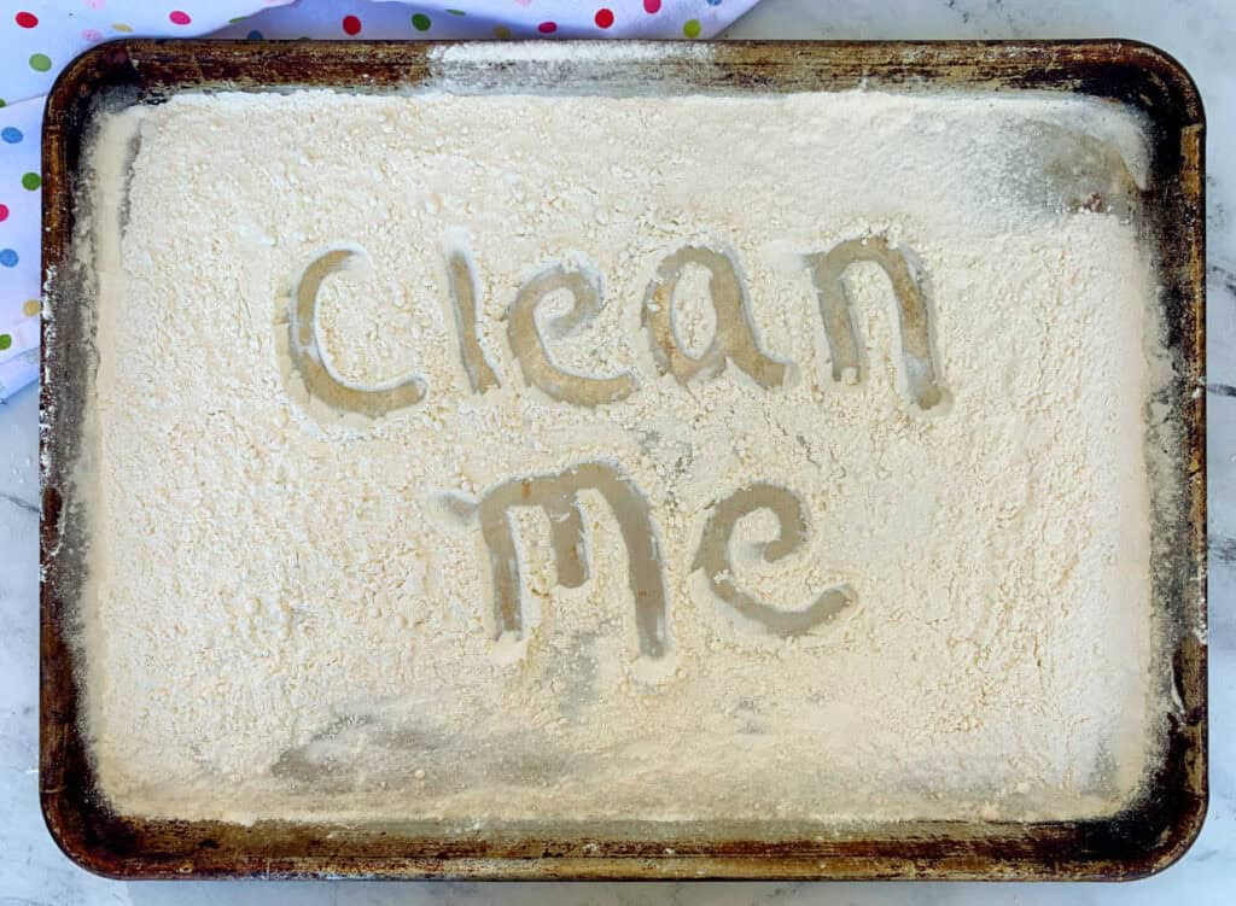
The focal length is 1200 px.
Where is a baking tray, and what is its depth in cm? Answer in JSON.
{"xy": [646, 846], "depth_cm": 47.1}
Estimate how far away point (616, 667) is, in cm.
48.4
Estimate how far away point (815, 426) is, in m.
0.482
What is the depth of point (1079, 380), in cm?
47.9
